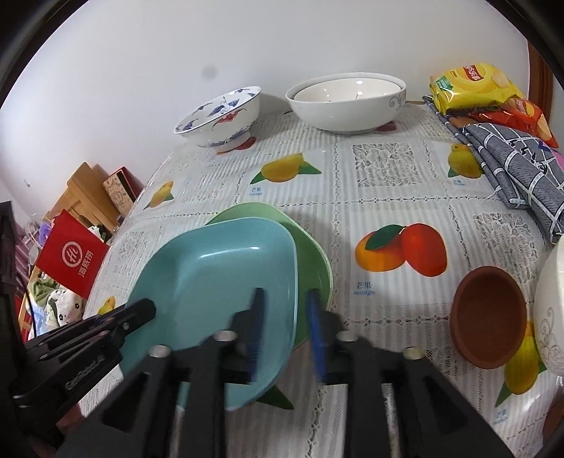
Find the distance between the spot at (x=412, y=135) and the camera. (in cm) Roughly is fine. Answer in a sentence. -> The estimated depth of the spot at (x=412, y=135) from the camera is 25 centimetres.
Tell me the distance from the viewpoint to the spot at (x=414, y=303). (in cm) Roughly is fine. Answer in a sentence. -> Relative to the camera, the spot at (x=414, y=303) sits at a depth of 14 centimetres.
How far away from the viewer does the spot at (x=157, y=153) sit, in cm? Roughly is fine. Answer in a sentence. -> The estimated depth of the spot at (x=157, y=153) from the camera is 54 centimetres.
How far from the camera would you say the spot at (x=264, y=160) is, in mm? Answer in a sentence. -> The distance between the lens and the spot at (x=264, y=160) is 305 millimetres.
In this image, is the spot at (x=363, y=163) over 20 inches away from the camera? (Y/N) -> N
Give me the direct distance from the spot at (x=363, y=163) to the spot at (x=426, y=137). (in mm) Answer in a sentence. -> The segment joining the spot at (x=363, y=163) and the spot at (x=426, y=137) has a length of 129 millimetres.
